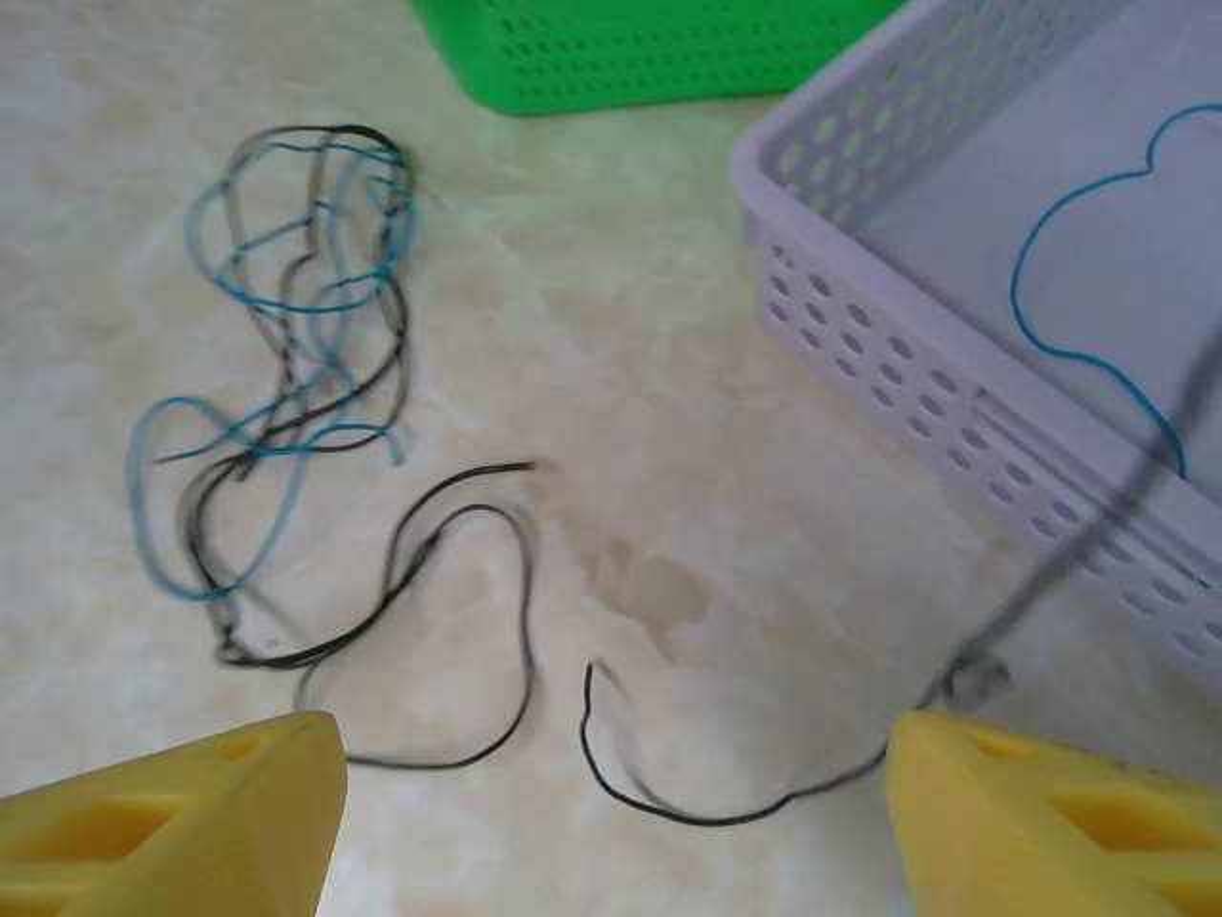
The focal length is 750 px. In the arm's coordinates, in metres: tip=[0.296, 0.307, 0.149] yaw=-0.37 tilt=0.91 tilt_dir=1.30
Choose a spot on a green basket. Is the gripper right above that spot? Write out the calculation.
Green basket: at (524, 56)
Going straight down, the gripper lands at: (670, 796)
Gap right in the picture ~ -0.043 m
Gap up in the picture ~ 0.258 m
Picture right, in the arm's axes = (cos(yaw), sin(yaw)) = (cos(-0.37), sin(-0.37)) = (0.932, -0.362)
Picture up, in the arm's axes = (-sin(yaw), cos(yaw)) = (0.362, 0.932)
Move = gap right * picture right + gap up * picture up = -0.043 * (0.932, -0.362) + 0.258 * (0.362, 0.932) = (0.053, 0.256) m
Target = tip + move = (0.296, 0.307) + (0.053, 0.256) = (0.349, 0.563) m
Distance to move = sqrt(0.053**2 + 0.256**2) = 0.261 m
Lined up (within 0.02 m)? 0.261 >= 0.02, so no
